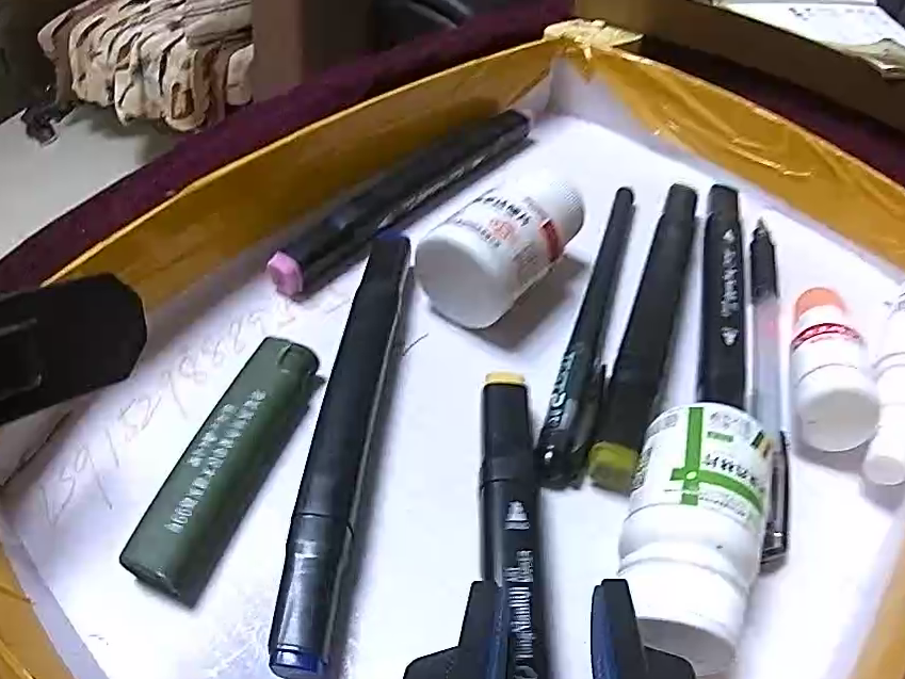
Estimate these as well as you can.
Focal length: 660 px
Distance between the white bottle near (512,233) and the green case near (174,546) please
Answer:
12.3 cm
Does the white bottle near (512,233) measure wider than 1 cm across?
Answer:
yep
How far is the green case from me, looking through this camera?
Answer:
13.5 cm
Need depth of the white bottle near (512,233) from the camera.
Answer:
18.2 cm
